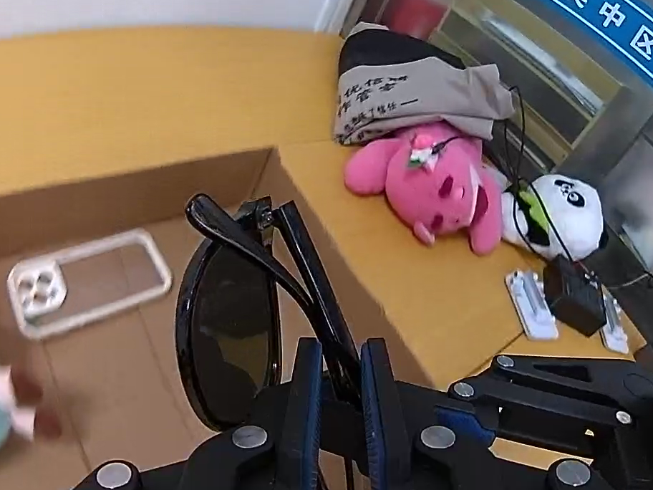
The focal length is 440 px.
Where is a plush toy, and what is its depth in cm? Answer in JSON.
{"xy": [429, 170], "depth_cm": 52.7}
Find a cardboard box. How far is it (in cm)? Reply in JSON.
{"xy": [122, 390], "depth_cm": 30.7}
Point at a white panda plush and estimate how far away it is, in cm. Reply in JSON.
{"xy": [552, 218], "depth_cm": 62.3}
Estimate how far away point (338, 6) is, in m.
0.94
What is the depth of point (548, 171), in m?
0.78
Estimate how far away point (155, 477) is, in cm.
7.3
